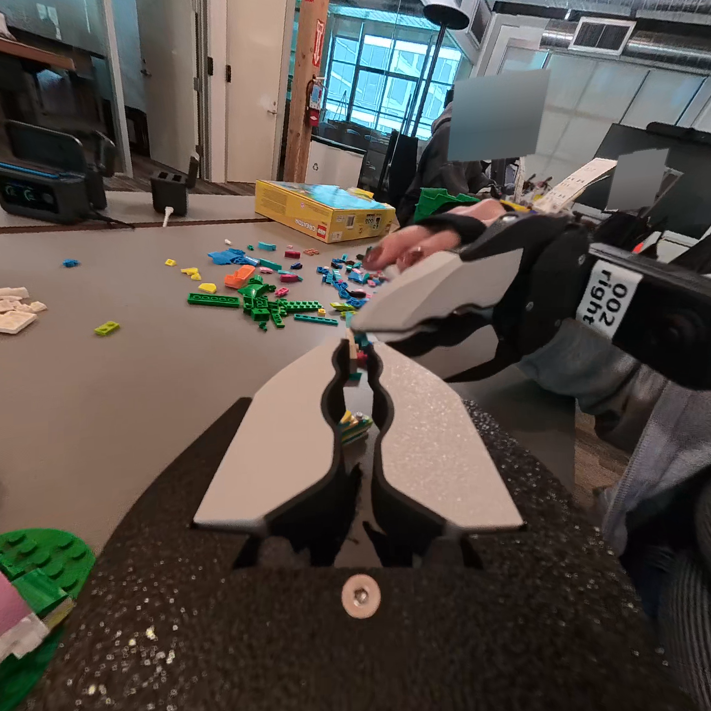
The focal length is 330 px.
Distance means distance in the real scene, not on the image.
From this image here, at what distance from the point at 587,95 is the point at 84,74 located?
623.3 cm

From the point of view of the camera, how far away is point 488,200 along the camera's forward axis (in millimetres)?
204

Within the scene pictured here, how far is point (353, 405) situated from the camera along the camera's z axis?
0.258m

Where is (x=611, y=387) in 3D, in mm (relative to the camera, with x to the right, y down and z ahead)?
(249, 32, 316)

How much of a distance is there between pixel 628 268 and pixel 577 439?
1.544 feet

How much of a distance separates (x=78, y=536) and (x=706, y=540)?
0.330 m

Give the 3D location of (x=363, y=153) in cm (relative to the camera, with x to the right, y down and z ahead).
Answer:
(10.4, -265.3, 445.6)

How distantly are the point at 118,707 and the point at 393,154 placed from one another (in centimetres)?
225.5

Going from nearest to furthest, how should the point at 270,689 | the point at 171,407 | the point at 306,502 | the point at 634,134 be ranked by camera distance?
the point at 270,689
the point at 306,502
the point at 171,407
the point at 634,134

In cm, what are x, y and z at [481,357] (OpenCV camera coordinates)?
(7.3, 0.2, 19.0)

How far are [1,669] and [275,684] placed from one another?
13.3cm

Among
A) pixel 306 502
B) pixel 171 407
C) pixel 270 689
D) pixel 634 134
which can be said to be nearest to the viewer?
pixel 270 689

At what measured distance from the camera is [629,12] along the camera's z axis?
12.275ft

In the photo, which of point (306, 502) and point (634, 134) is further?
point (634, 134)

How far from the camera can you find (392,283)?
147 mm

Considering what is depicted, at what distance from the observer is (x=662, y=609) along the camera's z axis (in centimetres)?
20.3

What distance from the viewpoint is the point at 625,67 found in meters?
4.652

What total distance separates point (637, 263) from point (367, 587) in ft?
0.696

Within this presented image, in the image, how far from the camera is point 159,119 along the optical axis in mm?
4127

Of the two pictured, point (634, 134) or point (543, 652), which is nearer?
point (543, 652)

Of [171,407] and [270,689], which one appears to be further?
[171,407]

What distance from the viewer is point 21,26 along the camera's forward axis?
259.6 centimetres

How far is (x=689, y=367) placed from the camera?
14.6cm
